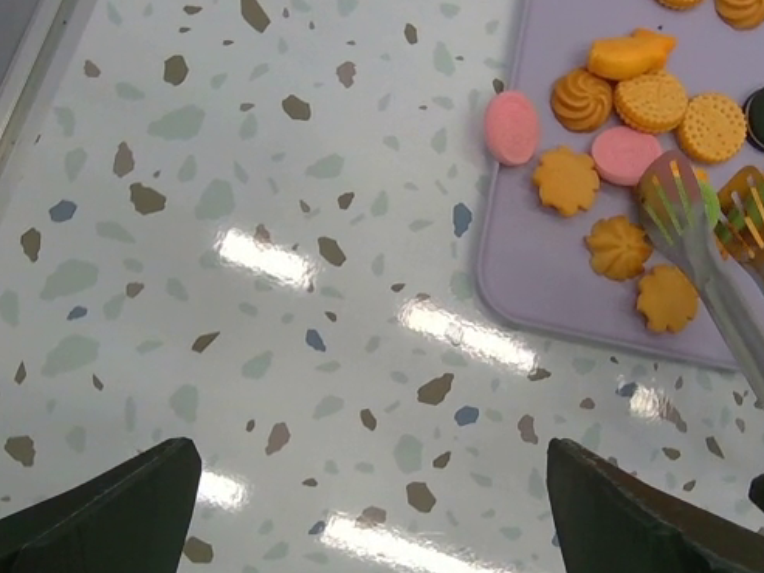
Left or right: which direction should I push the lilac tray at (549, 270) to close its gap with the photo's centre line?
left
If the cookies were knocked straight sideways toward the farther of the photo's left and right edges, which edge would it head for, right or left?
left
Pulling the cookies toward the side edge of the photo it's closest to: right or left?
right
